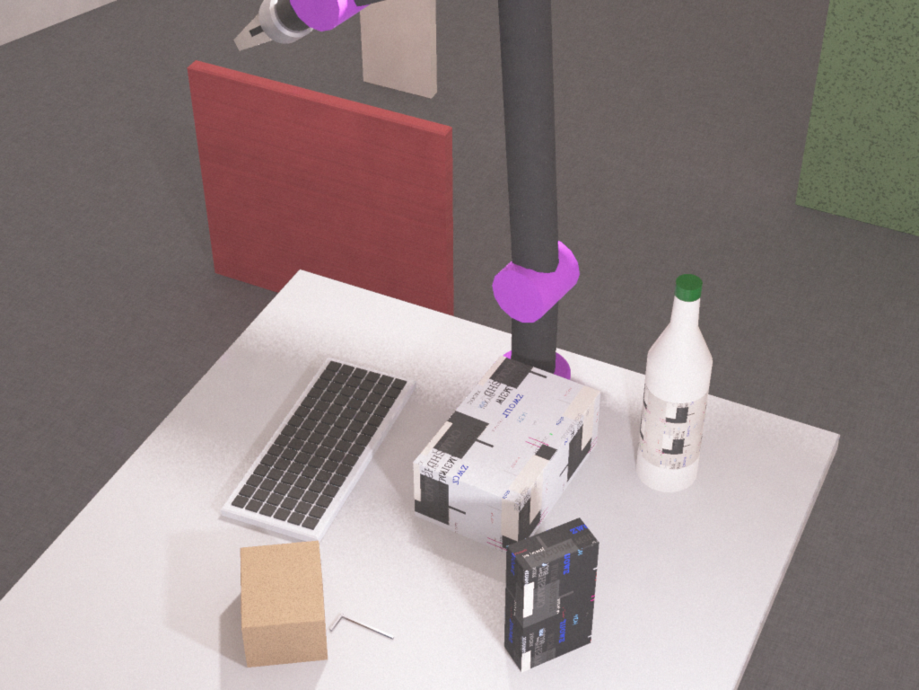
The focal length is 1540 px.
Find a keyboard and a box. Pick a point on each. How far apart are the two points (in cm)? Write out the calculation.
Keyboard: at (319, 450), depth ≈ 193.3 cm
Box: at (550, 594), depth ≈ 162.8 cm
Gap in the image plane ≈ 30.2 cm
Depth gap = 193.3 − 162.8 = 30.5 cm
Total distance = √(gap in the image plane² + depth gap²) = √(30.2² + 30.5²) = 42.9 cm
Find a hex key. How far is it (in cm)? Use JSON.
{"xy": [360, 623], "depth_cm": 174.1}
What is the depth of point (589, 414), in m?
1.89
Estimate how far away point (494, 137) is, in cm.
411.7
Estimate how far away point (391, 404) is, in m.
2.00
